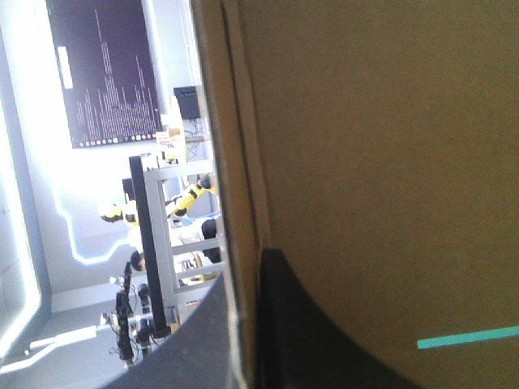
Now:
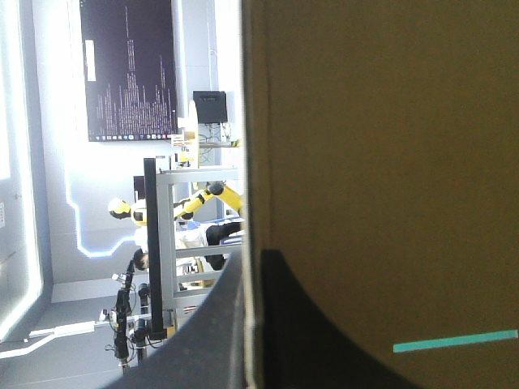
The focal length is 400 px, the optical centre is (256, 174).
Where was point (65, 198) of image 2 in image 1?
[54, 208]
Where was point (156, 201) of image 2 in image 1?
[147, 200]
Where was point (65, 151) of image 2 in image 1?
[49, 160]
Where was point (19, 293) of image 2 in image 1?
[16, 307]
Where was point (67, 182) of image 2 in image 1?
[55, 192]
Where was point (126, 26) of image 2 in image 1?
[99, 27]
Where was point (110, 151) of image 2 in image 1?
[96, 157]
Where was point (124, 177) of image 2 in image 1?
[112, 180]
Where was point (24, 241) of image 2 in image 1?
[17, 256]
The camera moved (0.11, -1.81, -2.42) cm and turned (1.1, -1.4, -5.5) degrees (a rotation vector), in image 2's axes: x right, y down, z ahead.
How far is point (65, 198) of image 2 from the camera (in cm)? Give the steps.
Same point in image 1: (54, 208)
Lens distortion: small
With the camera's turn undone = (54, 208) rotated by (-1.1, 1.4, 5.5) degrees = (63, 196)
Disparity in x = 63 - 65 = -2 px, too small to triangulate
Estimated depth ≈ 486.2 cm
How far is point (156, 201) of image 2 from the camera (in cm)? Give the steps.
Same point in image 1: (147, 200)
Lens distortion: small
With the camera's turn undone = (147, 200) rotated by (-1.1, 1.4, 5.5) degrees = (155, 197)
Disparity in y = 197 - 201 = -4 px, too small to triangulate
Estimated depth ≈ 155.5 cm
